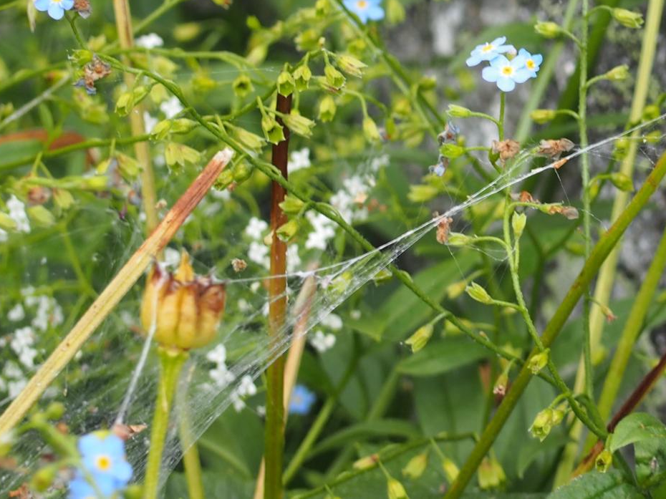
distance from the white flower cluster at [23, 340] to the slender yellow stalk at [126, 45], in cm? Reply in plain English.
Close to 4.8 cm.
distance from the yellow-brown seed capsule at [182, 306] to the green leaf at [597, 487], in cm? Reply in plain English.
Close to 5.7 cm.
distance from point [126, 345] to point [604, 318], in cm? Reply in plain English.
Close to 7.3 cm.
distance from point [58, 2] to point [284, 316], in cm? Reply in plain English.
Close to 5.2 cm.
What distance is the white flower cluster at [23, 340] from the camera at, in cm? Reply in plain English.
About 25.1 cm from the camera.
